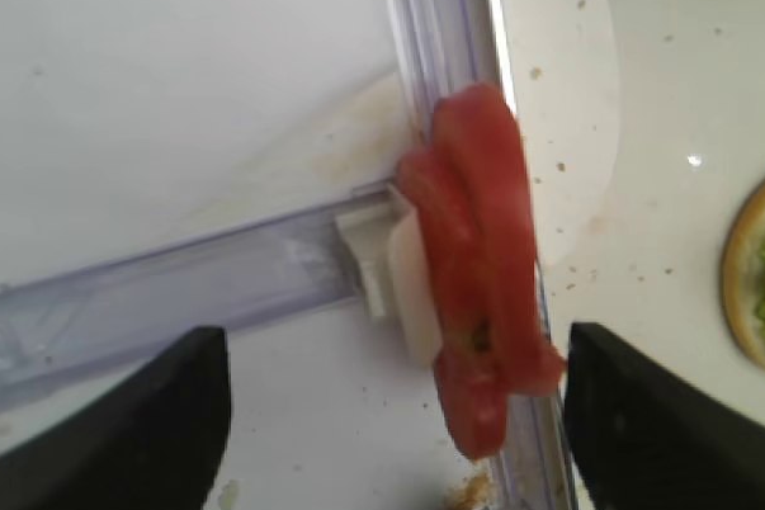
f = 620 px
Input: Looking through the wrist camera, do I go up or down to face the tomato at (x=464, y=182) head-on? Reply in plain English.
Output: Shift up, then it points at the tomato at (x=464, y=182).
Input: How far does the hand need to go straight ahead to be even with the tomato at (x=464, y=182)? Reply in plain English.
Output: The tomato at (x=464, y=182) is 3.7 centimetres ahead.
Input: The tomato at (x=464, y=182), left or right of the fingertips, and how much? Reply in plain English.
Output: Looks like 1.6 centimetres to the right.
